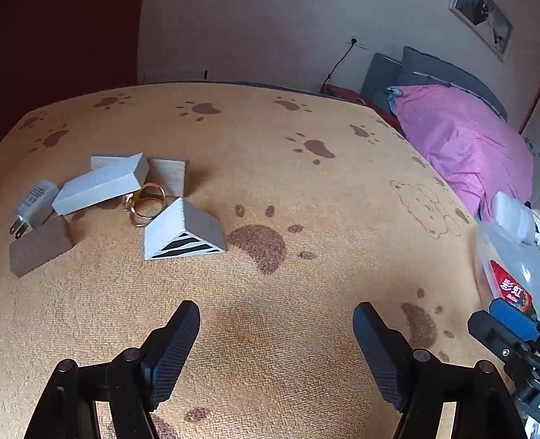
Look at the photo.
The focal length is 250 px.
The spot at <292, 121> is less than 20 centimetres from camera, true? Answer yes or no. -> no
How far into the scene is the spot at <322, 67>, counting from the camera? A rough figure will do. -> around 144 centimetres
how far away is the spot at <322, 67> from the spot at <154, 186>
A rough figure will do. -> around 166 centimetres
